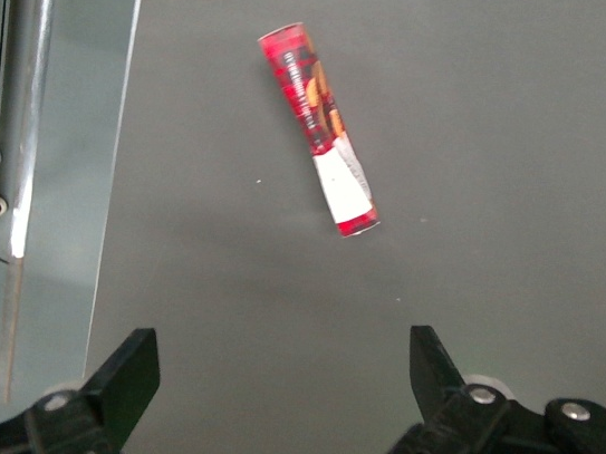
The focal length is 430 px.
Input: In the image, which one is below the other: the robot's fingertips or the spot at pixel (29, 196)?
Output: the robot's fingertips
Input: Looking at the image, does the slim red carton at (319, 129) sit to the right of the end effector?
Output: yes
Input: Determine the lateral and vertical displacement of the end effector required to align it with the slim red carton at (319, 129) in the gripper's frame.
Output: 0.021 m to the right, then 0.069 m up
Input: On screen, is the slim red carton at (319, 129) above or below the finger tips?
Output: above
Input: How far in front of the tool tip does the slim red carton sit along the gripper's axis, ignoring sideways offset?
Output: 0.267 m
